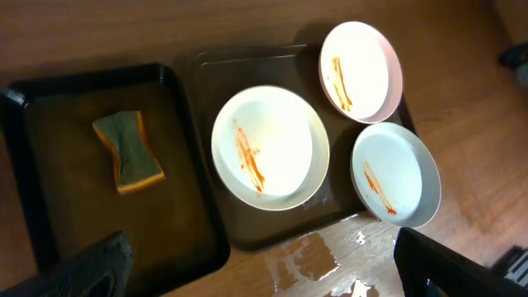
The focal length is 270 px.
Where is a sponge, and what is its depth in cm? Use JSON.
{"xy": [127, 152], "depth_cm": 32.5}
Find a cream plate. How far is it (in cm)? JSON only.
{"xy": [271, 148], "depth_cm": 41.5}
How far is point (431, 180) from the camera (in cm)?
49.3
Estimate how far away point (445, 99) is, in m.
0.585
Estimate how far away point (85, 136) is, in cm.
33.0
